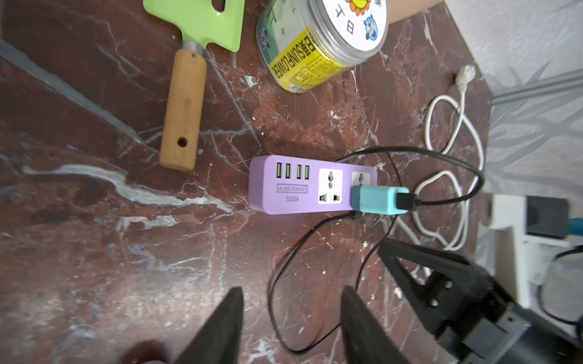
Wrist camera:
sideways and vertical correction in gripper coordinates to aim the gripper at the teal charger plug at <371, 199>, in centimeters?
The in-plane displacement from the gripper axis to the teal charger plug at <371, 199> amounts to 8.3 cm right and 2.1 cm down.
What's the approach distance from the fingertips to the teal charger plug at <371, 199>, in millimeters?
Close to 116 mm.
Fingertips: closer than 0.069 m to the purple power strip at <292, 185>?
No
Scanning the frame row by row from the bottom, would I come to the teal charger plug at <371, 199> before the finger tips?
No.
